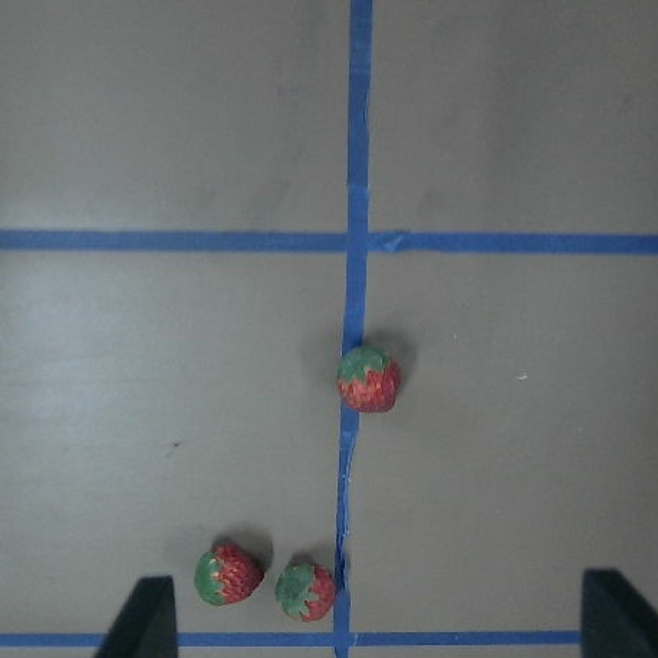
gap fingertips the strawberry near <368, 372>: 16.4 cm
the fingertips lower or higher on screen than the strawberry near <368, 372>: lower
